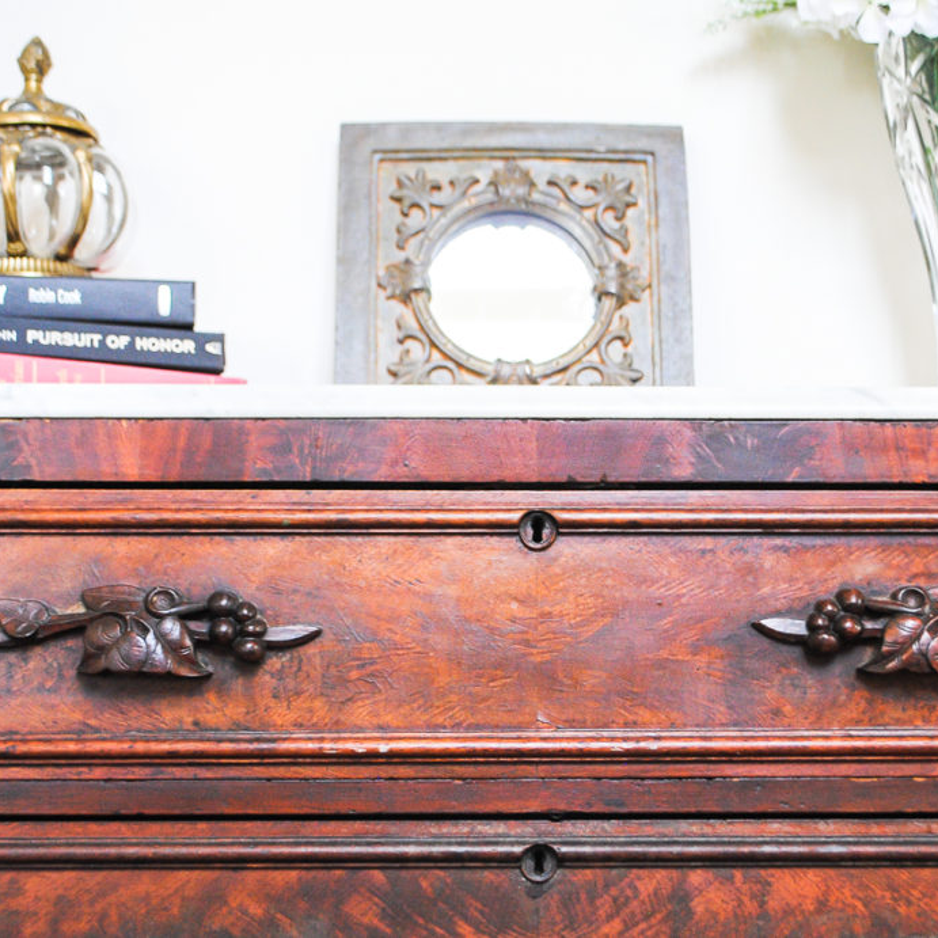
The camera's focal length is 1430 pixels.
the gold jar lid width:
8 centimeters
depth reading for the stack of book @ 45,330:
93 centimeters
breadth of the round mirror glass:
12 centimeters
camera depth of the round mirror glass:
117 centimeters
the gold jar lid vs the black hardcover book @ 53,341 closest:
The black hardcover book
